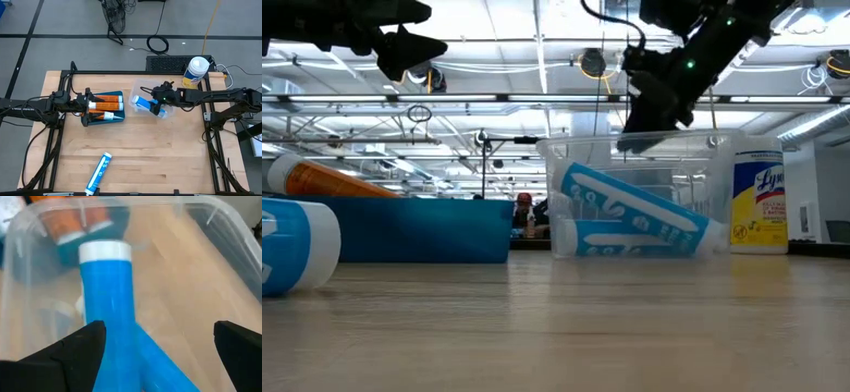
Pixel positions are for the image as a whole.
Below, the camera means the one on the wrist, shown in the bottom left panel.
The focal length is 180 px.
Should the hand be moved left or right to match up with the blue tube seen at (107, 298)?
left
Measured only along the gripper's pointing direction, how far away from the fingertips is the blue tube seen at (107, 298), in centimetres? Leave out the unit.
3.4
